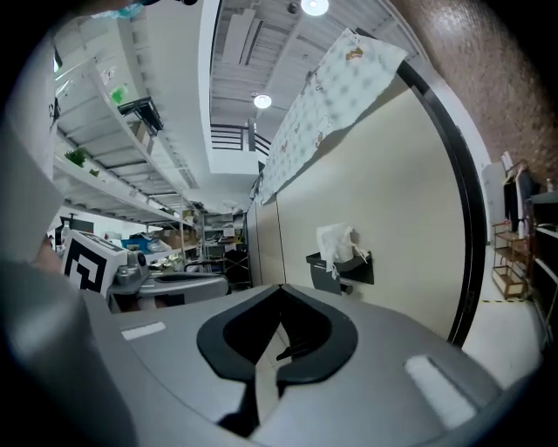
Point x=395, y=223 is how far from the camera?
9.5 inches
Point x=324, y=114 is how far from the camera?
14.3 inches
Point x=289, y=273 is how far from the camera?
31.8 inches
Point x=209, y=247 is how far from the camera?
126.2 inches
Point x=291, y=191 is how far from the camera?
28.3 inches
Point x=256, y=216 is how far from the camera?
67.9 inches
